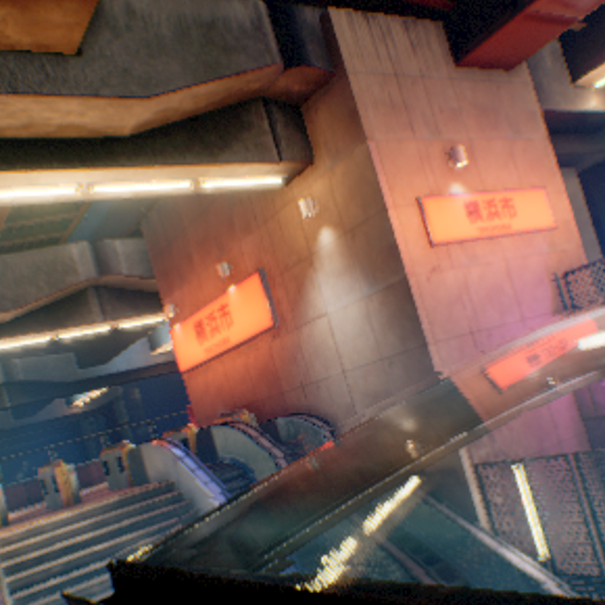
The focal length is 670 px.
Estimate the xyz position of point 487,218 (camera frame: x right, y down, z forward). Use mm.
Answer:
(4341, -1889, 15947)

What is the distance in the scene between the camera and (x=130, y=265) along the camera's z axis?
26.5 metres

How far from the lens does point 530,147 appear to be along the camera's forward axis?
1782 centimetres

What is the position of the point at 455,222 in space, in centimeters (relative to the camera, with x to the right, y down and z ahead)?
(347, -172, 1532)

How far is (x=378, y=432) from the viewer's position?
3.16 meters

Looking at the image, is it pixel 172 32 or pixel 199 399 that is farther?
pixel 199 399

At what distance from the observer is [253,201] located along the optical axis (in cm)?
1856

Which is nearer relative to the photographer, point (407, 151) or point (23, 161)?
point (23, 161)

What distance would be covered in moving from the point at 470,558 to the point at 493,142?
9983mm

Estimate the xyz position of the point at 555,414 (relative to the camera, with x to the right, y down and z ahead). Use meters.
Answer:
(6.01, 2.70, 15.54)

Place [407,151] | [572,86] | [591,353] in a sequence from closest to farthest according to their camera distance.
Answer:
1. [591,353]
2. [407,151]
3. [572,86]

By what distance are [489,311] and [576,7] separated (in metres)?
7.03

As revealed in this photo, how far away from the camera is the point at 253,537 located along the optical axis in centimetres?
266

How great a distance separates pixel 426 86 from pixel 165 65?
6359 mm

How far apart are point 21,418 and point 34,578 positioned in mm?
61111

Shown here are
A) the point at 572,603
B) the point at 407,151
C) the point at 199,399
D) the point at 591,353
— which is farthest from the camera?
the point at 199,399

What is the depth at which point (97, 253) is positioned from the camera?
26340mm

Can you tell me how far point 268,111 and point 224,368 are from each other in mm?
8700

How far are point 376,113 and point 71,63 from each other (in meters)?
6.34

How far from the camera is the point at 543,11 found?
15467mm

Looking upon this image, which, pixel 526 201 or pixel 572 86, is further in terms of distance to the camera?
pixel 572 86

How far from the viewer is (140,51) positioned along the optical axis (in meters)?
12.7

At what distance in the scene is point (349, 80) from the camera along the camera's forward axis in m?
14.9
